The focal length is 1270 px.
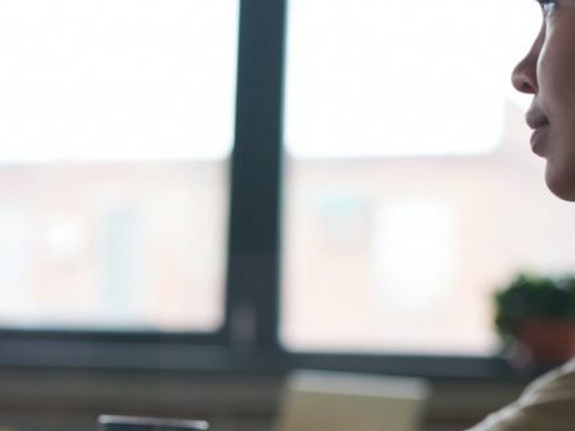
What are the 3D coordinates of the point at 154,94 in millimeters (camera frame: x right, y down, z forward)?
(-420, -382, 3981)

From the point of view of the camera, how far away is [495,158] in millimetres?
3840

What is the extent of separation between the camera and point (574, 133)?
35.9 inches

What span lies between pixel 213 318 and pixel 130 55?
880 millimetres

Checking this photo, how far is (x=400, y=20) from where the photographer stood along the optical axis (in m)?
3.90

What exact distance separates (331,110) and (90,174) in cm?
80

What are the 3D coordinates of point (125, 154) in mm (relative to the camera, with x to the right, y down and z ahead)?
(-516, -194, 4003)

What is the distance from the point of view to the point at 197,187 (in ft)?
13.0

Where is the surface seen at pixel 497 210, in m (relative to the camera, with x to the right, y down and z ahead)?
(0.63, -0.02, 3.88)

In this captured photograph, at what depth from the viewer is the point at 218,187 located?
13.0 feet

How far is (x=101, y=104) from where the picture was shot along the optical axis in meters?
4.02

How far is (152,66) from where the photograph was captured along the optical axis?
398cm

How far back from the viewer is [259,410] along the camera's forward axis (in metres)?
3.65

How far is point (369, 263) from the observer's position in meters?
3.92

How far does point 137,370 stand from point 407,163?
3.36 ft

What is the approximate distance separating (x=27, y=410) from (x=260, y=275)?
821 millimetres

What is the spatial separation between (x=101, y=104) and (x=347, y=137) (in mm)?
792

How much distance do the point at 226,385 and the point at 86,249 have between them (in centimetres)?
73
